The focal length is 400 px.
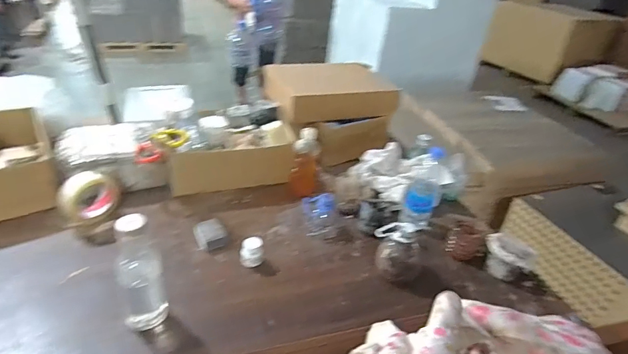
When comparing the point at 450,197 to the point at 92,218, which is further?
the point at 450,197

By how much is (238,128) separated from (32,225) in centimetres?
53.1

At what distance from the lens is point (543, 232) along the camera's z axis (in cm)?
153.2

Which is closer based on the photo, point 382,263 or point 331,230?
point 382,263

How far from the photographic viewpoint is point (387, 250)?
802mm

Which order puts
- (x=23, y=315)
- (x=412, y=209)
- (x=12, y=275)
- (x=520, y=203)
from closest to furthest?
(x=23, y=315) → (x=12, y=275) → (x=412, y=209) → (x=520, y=203)

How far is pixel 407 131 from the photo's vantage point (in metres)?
2.428

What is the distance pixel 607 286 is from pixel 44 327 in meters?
1.533

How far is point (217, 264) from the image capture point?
80.8 centimetres

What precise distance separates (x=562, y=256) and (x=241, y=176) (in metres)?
1.230

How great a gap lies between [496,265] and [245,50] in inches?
92.84

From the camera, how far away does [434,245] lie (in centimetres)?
88.2

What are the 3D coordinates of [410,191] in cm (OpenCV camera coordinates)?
(23.4, 3.5, 97.2)

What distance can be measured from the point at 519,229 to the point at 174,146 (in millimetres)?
1375

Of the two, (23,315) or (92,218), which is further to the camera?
(92,218)

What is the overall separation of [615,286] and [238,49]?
2431 mm

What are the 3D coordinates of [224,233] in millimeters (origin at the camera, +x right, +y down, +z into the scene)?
(-191, 120, 857)

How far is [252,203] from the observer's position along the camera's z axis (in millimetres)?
1012

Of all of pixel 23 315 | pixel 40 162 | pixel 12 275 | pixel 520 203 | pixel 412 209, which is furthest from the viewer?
pixel 520 203

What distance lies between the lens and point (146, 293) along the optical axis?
0.640 m

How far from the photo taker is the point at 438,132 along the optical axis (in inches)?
77.58

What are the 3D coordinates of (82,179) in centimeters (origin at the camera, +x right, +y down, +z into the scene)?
(-49.1, 0.5, 85.5)

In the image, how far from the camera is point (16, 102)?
111.5 cm
